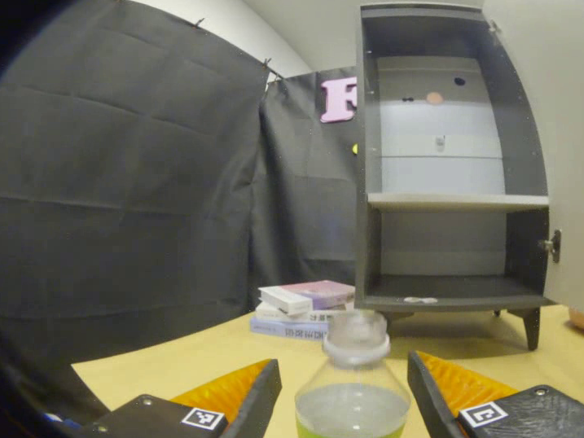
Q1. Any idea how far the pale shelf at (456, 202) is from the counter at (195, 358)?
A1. 59.0 cm.

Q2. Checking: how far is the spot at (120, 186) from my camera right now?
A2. 77.4 cm.

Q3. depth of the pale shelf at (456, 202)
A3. 38.8 cm.

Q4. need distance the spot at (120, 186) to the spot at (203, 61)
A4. 80.6 cm.

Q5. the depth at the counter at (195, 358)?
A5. 41.5 cm.

